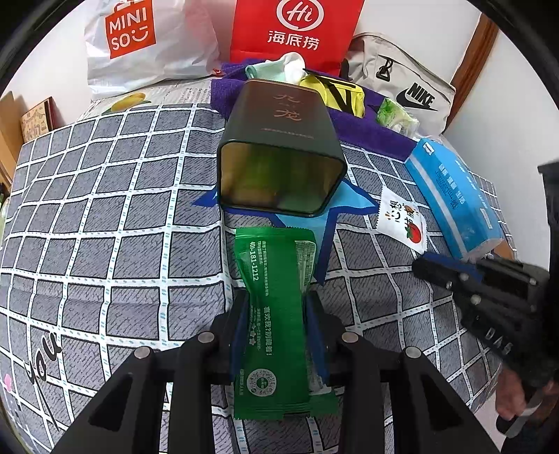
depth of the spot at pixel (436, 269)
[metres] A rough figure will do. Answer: 0.13 metres
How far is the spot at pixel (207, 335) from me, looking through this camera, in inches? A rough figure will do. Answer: 3 inches
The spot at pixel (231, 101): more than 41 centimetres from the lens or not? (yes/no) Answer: No
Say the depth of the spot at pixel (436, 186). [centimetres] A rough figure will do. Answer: 20 centimetres
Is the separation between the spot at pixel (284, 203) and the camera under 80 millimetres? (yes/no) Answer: No
